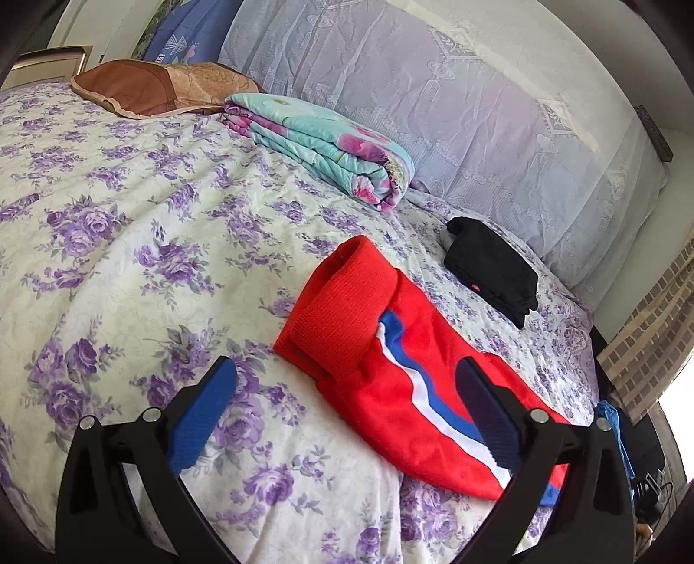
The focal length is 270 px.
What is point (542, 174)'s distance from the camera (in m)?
0.673

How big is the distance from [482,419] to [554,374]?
23.41 inches

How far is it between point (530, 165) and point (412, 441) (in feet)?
3.143

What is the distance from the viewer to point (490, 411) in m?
0.074

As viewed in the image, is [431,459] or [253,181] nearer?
[431,459]

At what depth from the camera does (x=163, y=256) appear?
0.468 feet

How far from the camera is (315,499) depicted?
0.090m

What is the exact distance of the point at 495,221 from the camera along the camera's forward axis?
79.1cm

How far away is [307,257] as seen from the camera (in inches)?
9.69

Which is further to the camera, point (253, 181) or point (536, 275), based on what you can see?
point (536, 275)

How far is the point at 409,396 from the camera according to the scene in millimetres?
138

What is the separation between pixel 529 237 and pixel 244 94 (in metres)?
0.973

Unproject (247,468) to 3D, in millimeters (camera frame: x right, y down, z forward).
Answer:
(-40, 76, 86)

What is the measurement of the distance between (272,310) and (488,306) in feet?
1.554

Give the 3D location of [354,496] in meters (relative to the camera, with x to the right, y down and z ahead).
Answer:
(0.005, 0.102, 0.099)

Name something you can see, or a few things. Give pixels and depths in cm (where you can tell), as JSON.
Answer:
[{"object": "rolled teal floral quilt", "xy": [330, 148], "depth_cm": 46.6}, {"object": "flowered bedspread", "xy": [130, 243], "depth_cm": 12.3}, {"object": "lace-covered headboard", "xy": [477, 109]}, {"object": "brown pillow", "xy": [148, 87]}, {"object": "folded black garment", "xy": [495, 269], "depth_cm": 50.7}]

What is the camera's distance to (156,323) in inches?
4.31

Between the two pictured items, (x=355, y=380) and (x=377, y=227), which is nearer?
(x=355, y=380)
